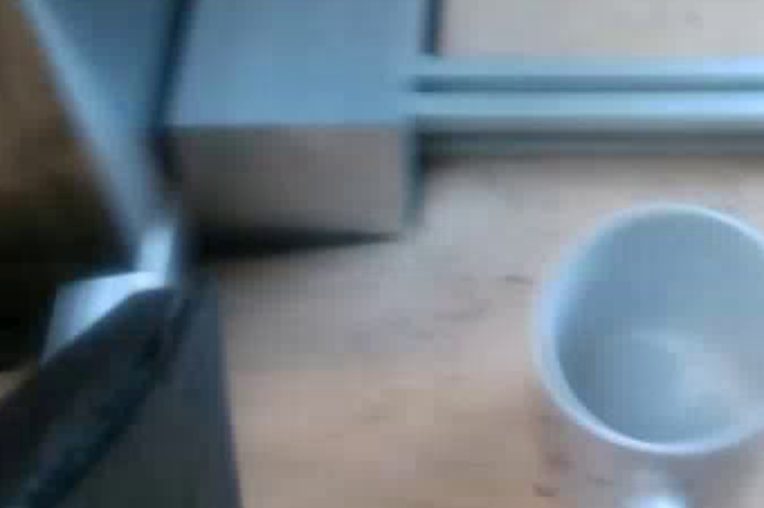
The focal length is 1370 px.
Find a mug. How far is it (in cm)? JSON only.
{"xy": [677, 318], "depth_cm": 46.1}
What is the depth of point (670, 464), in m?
0.385
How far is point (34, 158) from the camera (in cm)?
40.5
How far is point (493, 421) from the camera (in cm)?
48.6
